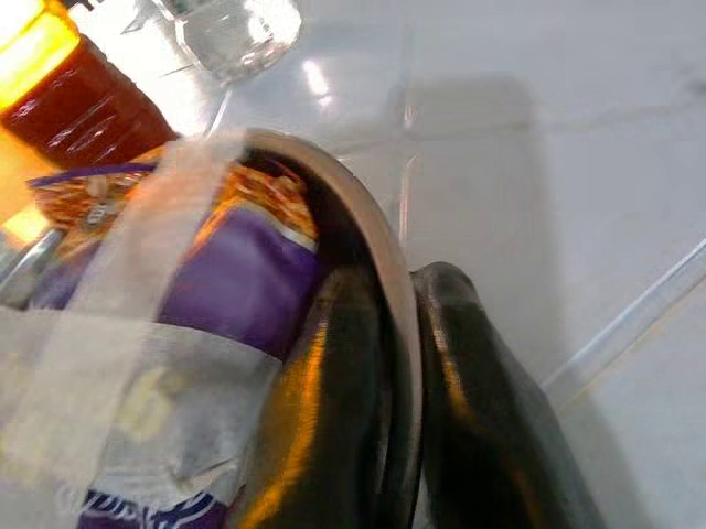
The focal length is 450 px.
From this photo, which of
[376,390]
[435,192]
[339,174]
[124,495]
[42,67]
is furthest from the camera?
[42,67]

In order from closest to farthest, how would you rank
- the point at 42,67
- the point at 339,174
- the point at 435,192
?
the point at 339,174 < the point at 435,192 < the point at 42,67

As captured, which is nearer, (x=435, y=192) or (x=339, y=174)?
(x=339, y=174)

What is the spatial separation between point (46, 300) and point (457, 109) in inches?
5.32

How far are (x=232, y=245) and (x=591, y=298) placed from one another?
0.265 feet

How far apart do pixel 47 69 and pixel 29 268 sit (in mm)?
106

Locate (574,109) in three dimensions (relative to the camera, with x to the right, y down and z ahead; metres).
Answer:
(0.065, -0.044, 0.132)

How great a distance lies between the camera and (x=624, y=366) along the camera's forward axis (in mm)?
90

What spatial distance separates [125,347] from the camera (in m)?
0.090

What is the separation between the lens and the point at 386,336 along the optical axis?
7.4 cm

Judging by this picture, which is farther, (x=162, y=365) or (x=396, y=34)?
(x=396, y=34)

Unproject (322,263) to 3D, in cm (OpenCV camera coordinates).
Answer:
(-0.8, 0.1, 10.7)

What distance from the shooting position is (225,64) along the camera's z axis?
9.18 inches

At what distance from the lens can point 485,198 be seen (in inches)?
5.01

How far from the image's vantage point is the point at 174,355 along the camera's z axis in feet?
0.292

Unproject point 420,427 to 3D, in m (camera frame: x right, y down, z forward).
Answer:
(0.010, 0.026, 0.068)

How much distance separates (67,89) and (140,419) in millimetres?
169

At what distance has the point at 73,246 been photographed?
4.71 inches

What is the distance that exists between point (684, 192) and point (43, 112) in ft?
0.747

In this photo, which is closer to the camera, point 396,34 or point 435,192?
point 435,192

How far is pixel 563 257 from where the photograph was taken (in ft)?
0.354

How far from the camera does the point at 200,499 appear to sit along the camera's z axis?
0.270 ft
